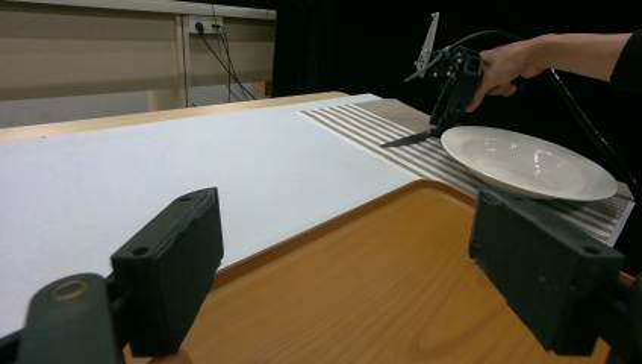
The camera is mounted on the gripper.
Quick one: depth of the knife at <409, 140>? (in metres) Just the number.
0.533

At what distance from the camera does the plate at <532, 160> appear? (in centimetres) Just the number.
48.3

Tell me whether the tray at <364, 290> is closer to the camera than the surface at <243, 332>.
no

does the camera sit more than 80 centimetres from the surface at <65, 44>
yes

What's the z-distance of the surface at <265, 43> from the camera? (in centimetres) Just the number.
165.4

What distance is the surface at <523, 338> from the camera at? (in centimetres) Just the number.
22.9

